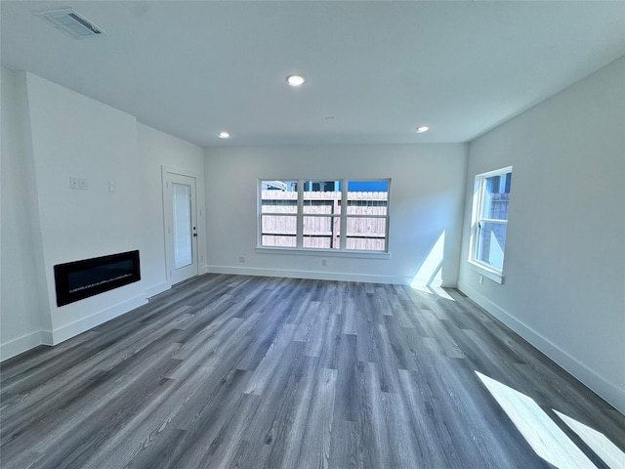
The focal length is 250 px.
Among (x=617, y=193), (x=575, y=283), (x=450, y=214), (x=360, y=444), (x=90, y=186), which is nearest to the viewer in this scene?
(x=360, y=444)

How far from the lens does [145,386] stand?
1.97m

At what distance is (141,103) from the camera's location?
2.90 metres

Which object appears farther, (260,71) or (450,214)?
(450,214)

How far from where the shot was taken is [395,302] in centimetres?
385

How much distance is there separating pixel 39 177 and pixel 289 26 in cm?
270

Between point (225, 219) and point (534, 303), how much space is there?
506cm

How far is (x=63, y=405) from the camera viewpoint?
5.82ft

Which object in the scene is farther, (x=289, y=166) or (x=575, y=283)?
(x=289, y=166)

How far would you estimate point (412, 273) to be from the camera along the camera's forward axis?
473 cm

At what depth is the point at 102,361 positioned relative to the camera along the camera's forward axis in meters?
2.29

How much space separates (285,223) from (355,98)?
3005 mm

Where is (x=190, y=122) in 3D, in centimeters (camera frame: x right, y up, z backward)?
(-173, 159, -354)

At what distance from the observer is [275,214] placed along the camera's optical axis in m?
5.20

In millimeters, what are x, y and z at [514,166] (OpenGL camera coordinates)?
(2533, 852, -3129)

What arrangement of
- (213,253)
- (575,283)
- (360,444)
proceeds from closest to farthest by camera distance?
(360,444) → (575,283) → (213,253)

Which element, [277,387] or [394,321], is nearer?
[277,387]

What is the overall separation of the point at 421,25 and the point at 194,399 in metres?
3.00

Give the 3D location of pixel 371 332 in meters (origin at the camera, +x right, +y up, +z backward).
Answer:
(0.68, -1.14, -2.89)

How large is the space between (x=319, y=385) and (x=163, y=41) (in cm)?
285

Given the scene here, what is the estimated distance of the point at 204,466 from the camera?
1.36 m

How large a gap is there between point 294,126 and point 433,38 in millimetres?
2256

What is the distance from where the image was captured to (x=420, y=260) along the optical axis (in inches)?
184
